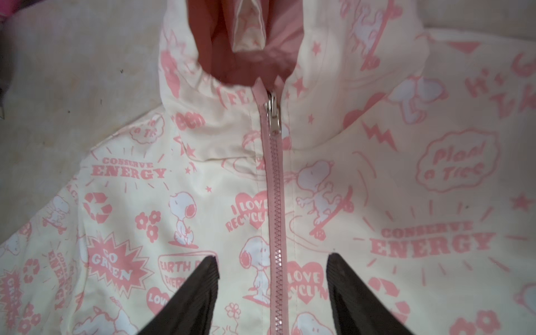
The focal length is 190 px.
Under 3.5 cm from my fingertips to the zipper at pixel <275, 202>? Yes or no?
No
